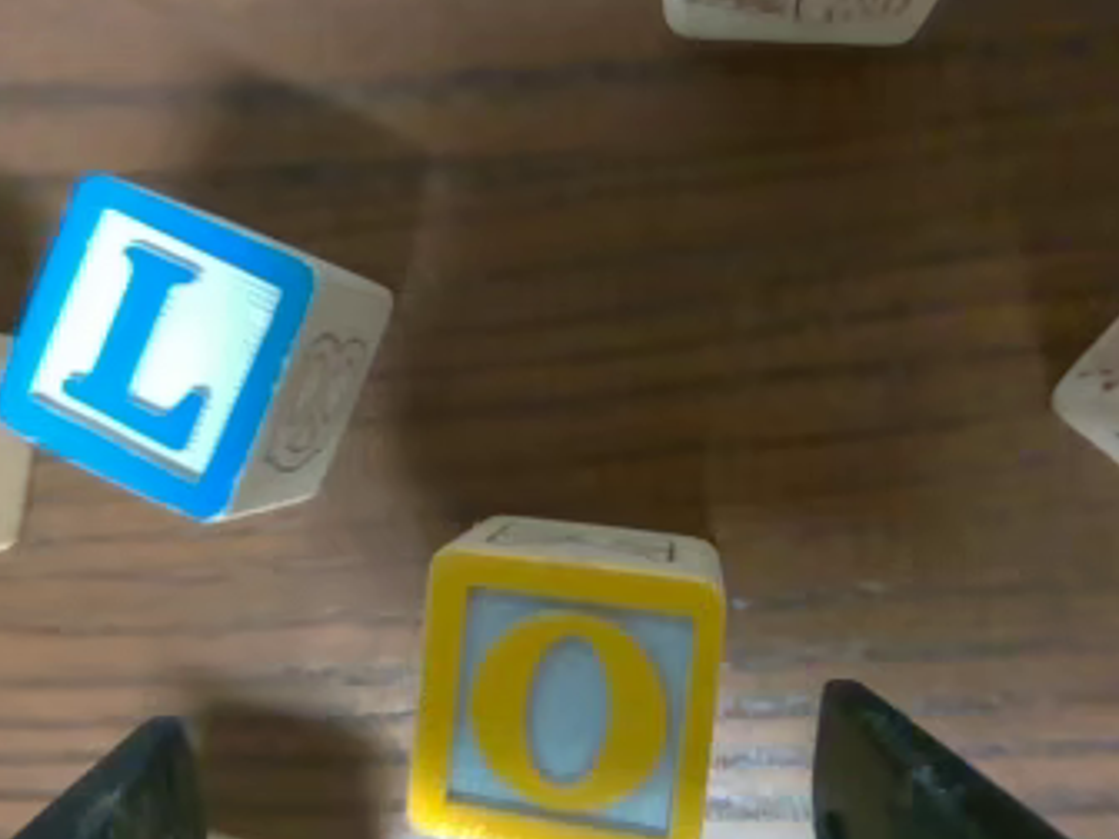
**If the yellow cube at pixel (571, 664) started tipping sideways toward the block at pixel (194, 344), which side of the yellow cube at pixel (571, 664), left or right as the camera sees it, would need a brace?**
left

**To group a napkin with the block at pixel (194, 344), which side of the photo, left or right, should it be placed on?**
left

